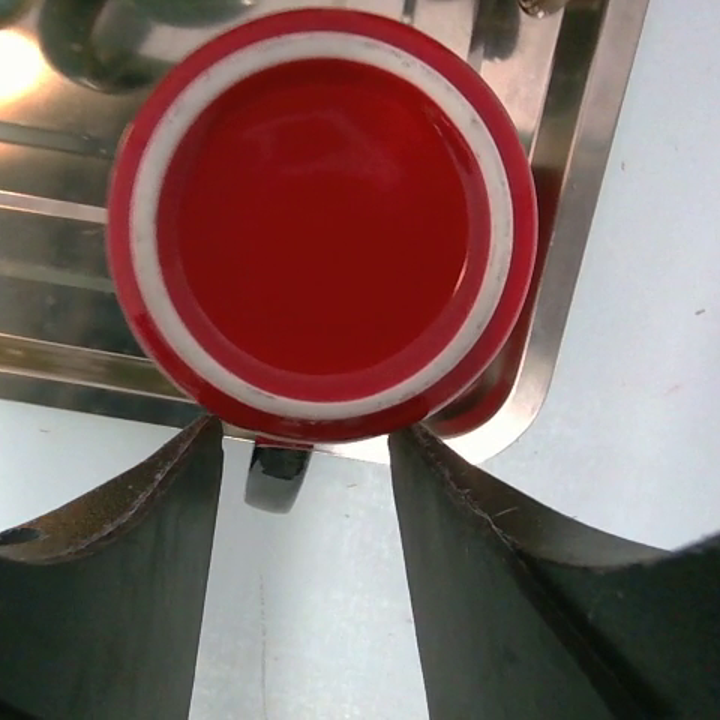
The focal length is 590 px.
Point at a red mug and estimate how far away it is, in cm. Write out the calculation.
Location: (321, 231)
Edge pixels: (108, 225), (536, 225)
Size in the image = 536 - 108 = 428 px
Real size ~ 8.6 cm
Depth = focal length * real size / size in the image = 590 * 8.6 / 428 = 11.9 cm
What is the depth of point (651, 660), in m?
0.04
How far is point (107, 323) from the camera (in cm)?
20.0
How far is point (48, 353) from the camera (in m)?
0.20
